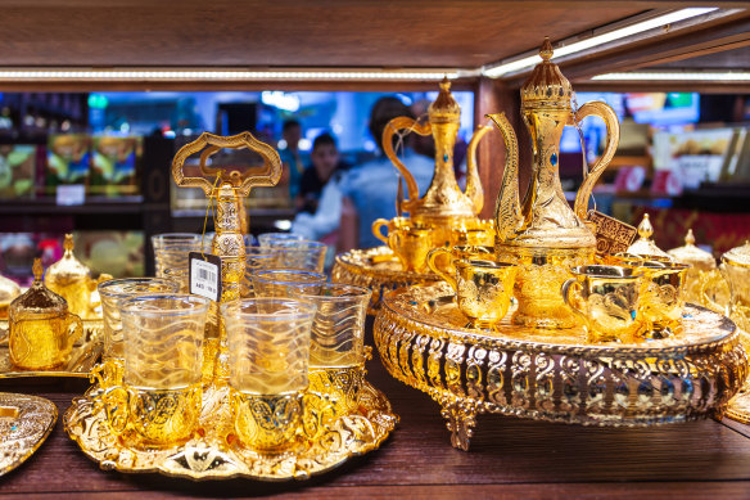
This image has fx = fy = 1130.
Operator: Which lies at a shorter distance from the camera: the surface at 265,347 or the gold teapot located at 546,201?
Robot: The surface at 265,347 is the nearer one.
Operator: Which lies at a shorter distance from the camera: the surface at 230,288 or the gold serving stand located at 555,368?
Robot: The gold serving stand located at 555,368 is the nearer one.
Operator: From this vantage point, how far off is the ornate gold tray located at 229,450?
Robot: I'd estimate 38.5 inches.
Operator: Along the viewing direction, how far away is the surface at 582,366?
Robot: Estimated at 38.2 inches.
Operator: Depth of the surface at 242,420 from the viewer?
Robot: The surface at 242,420 sits about 38.5 inches away.
